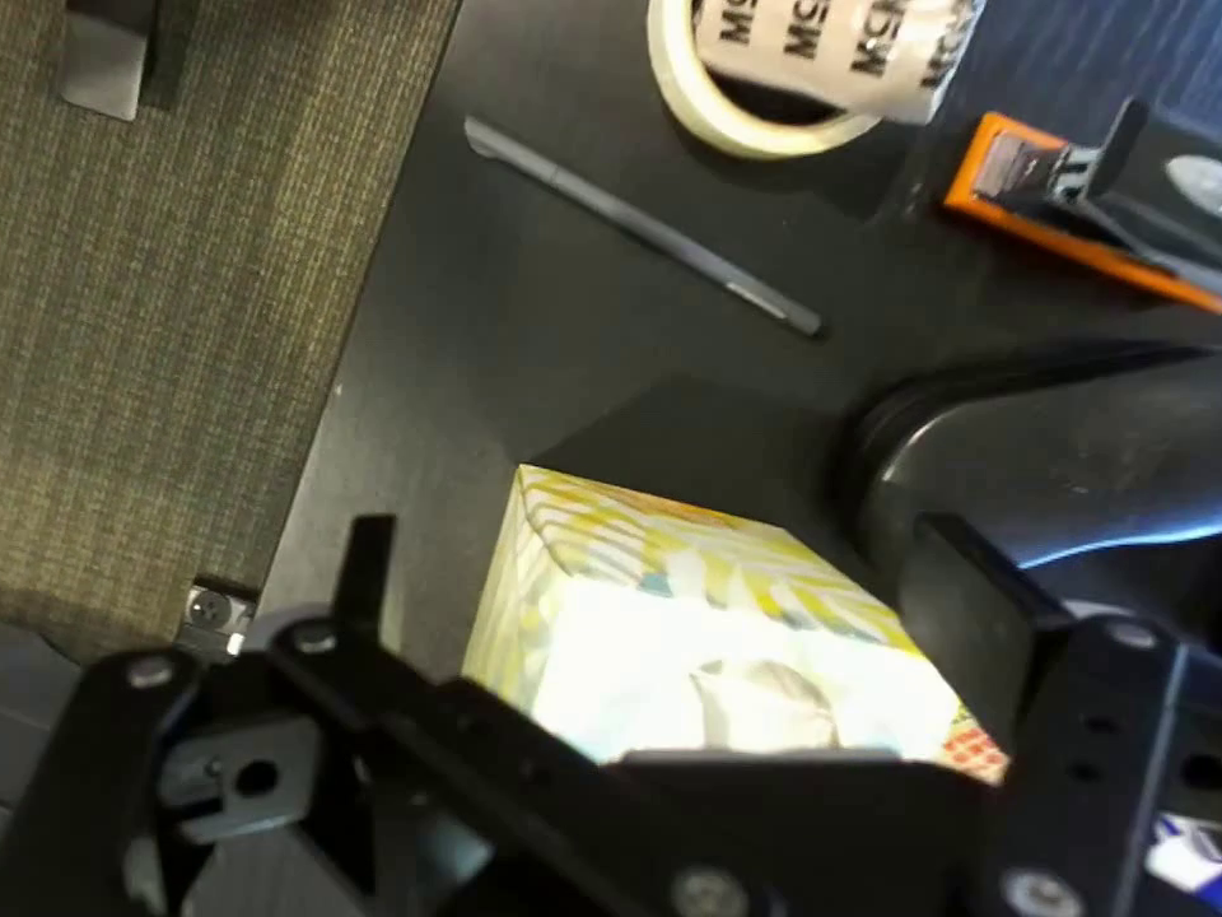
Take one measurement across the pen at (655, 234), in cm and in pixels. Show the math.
Physical size ≈ 15.4 cm
Endpoints: (463, 127), (821, 326)
Size in pixels = √((821 - 463)² + (326 - 127)²) = 410 px
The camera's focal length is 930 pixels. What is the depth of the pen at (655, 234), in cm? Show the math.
Distance from the camera = focal length · physical size / size in pixels = 930 · 15.4 / 410 = 34.9 cm
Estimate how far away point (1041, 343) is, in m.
0.369
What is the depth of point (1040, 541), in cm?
34.0
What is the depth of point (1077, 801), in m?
0.080
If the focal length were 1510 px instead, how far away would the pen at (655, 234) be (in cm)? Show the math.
Distance from the camera = focal length · physical size / size in pixels = 1510 · 15.4 / 410 = 56.7 cm
